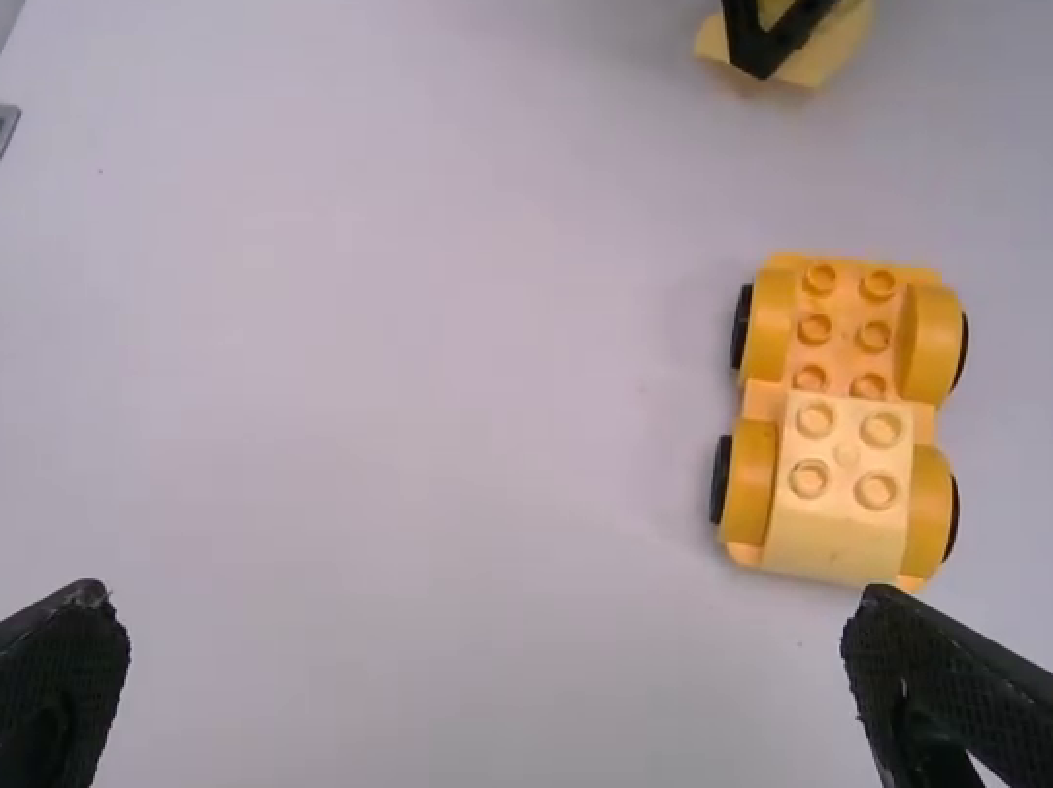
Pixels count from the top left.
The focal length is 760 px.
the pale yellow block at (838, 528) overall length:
5 cm
